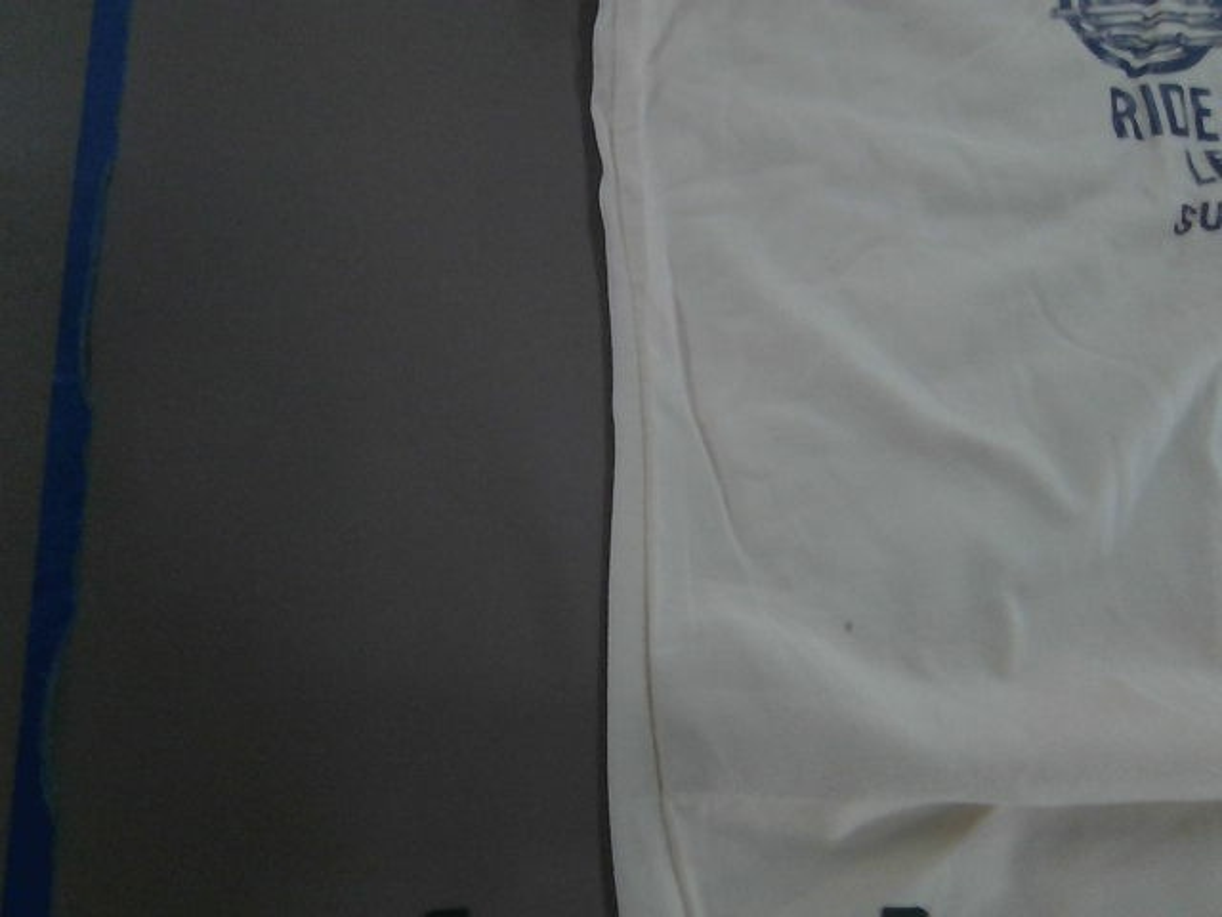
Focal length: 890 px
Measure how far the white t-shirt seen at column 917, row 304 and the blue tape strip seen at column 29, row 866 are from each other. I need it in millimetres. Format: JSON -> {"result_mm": 244}
